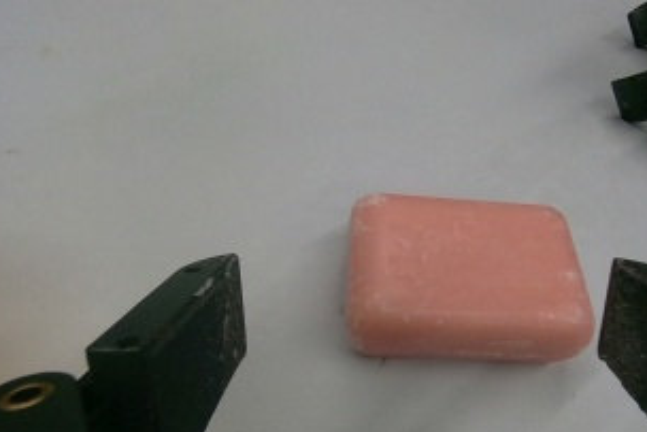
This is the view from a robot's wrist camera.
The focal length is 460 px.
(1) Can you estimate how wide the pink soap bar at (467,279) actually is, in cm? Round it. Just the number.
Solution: 8
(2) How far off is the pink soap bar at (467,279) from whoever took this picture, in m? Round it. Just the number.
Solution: 0.14
